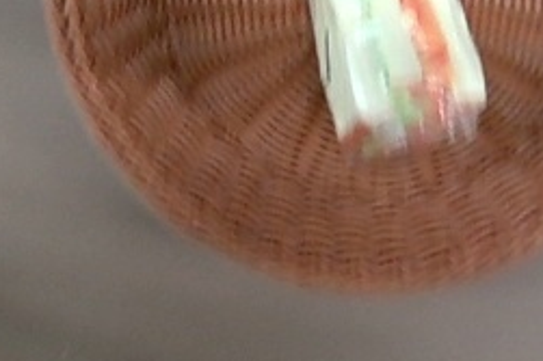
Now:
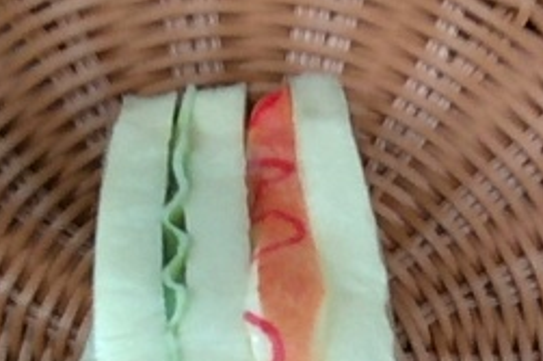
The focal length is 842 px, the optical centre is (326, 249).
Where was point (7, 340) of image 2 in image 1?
out of view
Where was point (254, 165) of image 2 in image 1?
out of view
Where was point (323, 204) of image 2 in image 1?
out of view
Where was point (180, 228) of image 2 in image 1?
out of view
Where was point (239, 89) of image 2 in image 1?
out of view
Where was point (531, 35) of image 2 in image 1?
out of view
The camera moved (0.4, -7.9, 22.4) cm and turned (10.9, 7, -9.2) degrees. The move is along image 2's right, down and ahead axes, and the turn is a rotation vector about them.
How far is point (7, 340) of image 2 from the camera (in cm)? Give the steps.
Same point in image 1: out of view, so can't triangulate
Depth ≈ 19.8 cm
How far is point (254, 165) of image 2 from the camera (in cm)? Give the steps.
Same point in image 1: out of view, so can't triangulate
Depth ≈ 15.9 cm
